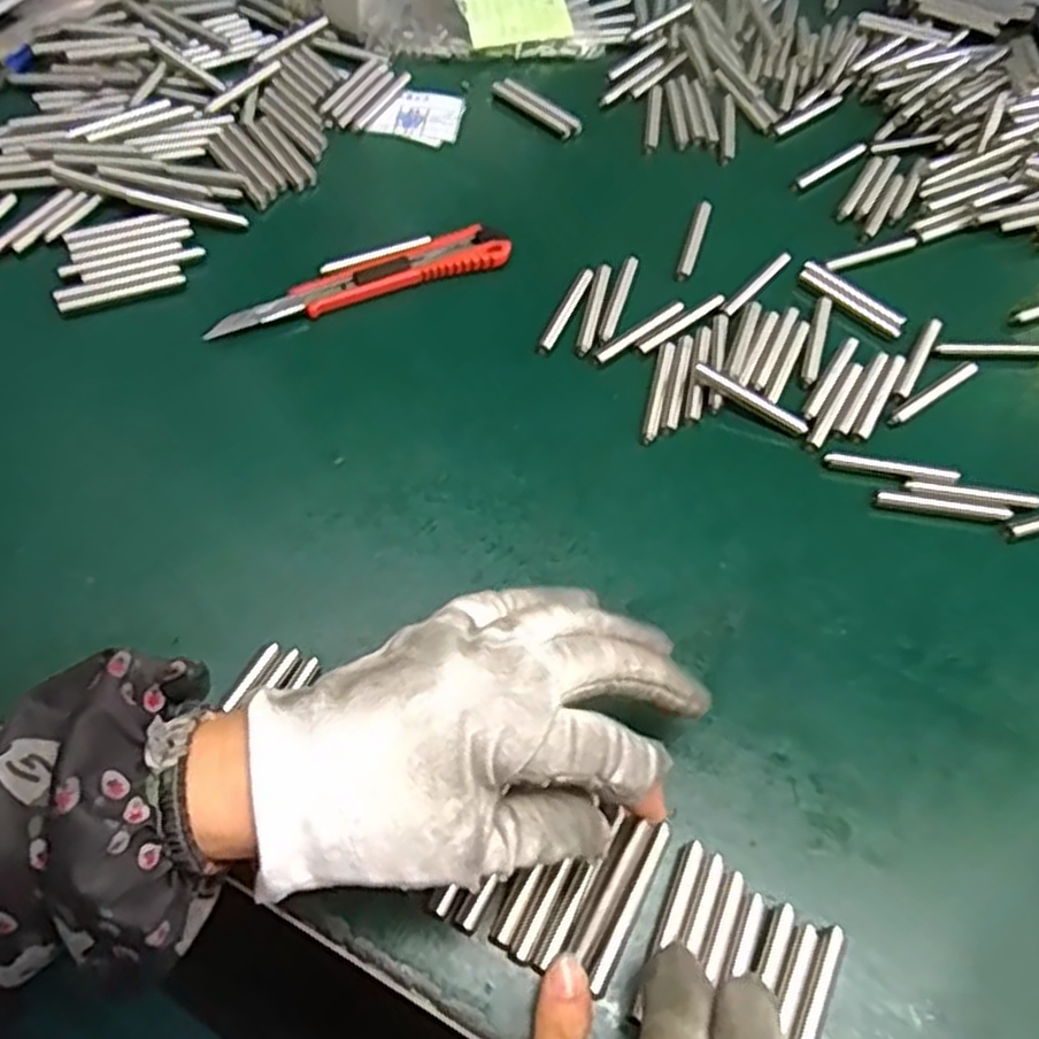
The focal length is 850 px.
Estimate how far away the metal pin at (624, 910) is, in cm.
28.3
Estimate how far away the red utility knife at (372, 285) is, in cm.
41.9
